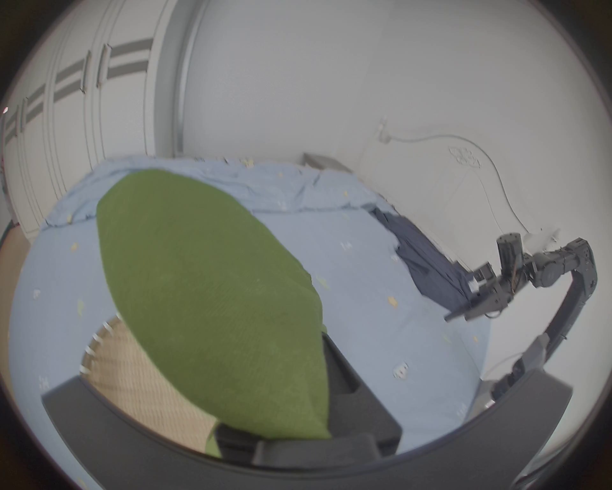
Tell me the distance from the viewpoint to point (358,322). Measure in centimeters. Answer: roughly 36.9 cm
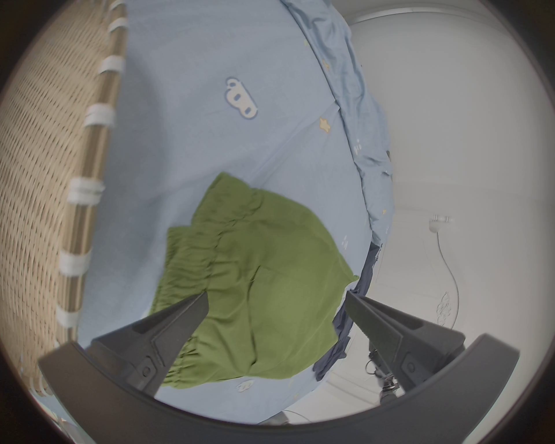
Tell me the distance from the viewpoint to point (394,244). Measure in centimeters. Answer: roughly 96.0 cm
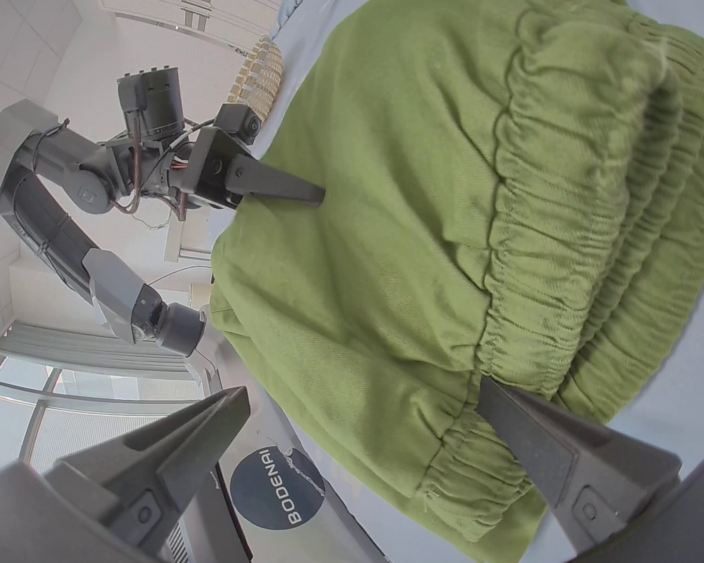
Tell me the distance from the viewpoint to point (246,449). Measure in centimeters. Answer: roughly 20.8 cm
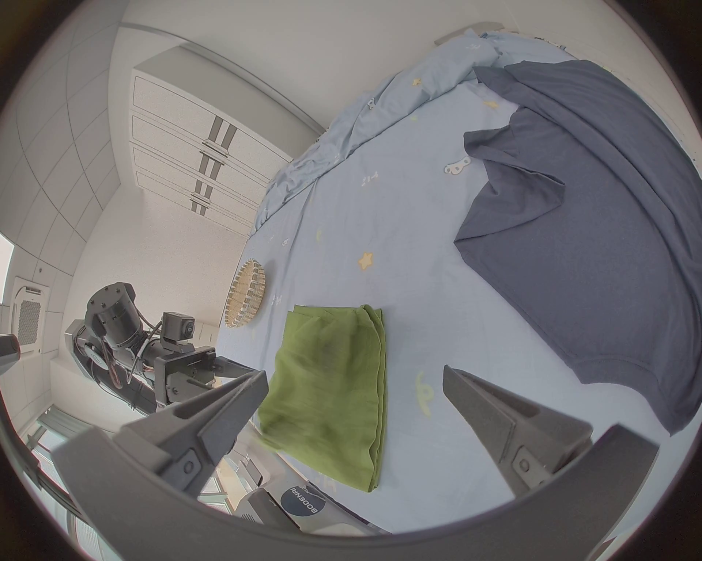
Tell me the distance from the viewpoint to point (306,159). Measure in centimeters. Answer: roughly 73.1 cm
